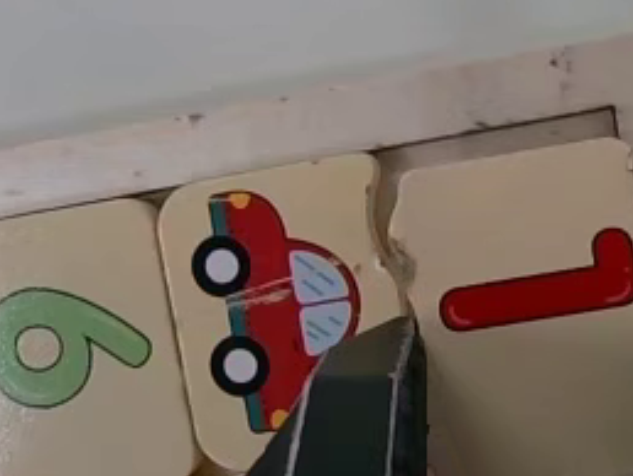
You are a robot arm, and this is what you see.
1. Give me the range from the camera to the car picture tile at x=263, y=300. Answer in a sentence.
The range from the camera to the car picture tile at x=263, y=300 is 114 mm.
2. Who's farther from the camera here, the spot at pixel x=575, y=244 or the spot at pixel x=141, y=464? Answer in a sentence.
Of the spot at pixel x=575, y=244 and the spot at pixel x=141, y=464, the more distant from the viewpoint is the spot at pixel x=141, y=464.
3. What depth does the camera see the puzzle board at x=30, y=170 at? Answer in a sentence.
The depth of the puzzle board at x=30, y=170 is 122 mm.
4. How far into the scene is the spot at pixel x=214, y=99, counting from the camera? Answer in a sentence.
In this image, the depth of the spot at pixel x=214, y=99 is roughly 118 mm.
5. Checking: how far is the car picture tile at x=263, y=300 from the spot at pixel x=214, y=99? Answer in a sentence.
The distance separating the car picture tile at x=263, y=300 and the spot at pixel x=214, y=99 is roughly 25 mm.
6. the camera and the spot at pixel x=310, y=285 more than 220 mm apart?
No
